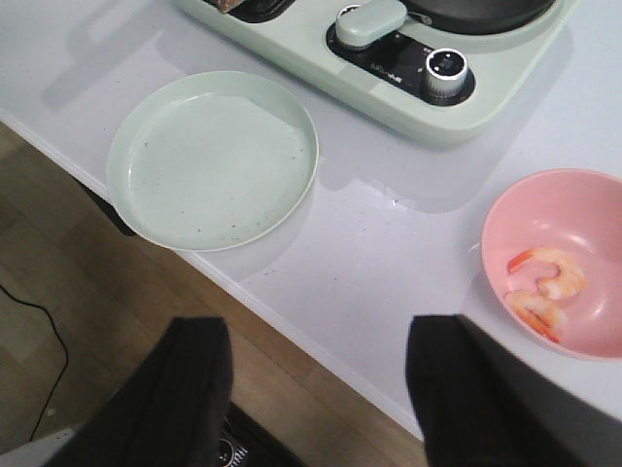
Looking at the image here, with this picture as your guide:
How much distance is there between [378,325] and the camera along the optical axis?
365 millimetres

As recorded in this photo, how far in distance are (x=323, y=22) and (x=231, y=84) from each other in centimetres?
10.3

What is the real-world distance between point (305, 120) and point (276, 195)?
7.4 cm

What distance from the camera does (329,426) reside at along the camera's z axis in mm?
1055

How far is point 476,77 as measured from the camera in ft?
1.26

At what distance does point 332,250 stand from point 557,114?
243mm

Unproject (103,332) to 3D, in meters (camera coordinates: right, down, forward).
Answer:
(-0.504, 0.270, 1.187)

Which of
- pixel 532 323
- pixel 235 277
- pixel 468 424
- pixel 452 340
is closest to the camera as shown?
pixel 468 424

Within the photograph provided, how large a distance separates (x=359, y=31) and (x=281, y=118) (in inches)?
4.68

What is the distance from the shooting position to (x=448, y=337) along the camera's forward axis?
0.10 meters

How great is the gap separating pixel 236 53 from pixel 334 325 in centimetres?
30.0

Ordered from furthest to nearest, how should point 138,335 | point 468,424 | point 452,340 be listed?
point 138,335, point 452,340, point 468,424

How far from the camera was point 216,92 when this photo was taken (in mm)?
464

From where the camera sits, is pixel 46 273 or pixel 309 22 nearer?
pixel 309 22

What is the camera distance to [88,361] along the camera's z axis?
1158 millimetres

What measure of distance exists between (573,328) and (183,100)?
383mm

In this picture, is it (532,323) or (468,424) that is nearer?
(468,424)

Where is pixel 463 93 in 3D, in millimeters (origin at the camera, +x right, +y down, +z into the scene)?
(121, -100, 376)

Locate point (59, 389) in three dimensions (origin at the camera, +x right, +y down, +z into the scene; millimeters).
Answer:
(-583, 392, 1134)

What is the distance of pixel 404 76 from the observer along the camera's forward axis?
38.9 centimetres

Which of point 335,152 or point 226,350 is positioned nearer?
point 226,350

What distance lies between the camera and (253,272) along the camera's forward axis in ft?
1.27

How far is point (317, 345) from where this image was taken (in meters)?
0.36
